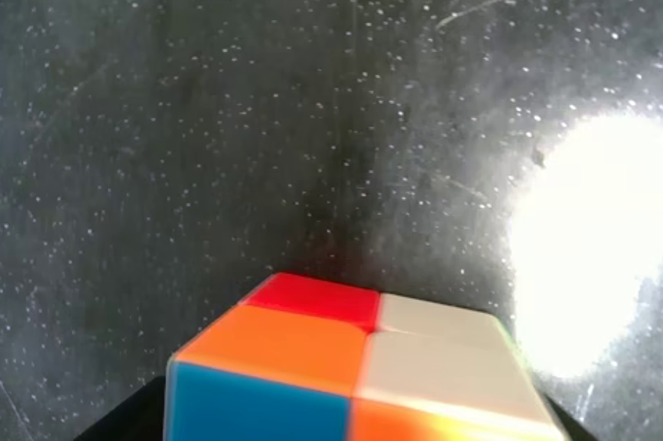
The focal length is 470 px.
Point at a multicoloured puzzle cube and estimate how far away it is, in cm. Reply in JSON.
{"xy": [350, 391], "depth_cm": 6.2}
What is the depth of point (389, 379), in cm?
6.6
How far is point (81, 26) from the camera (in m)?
0.11
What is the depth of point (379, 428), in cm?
6.1
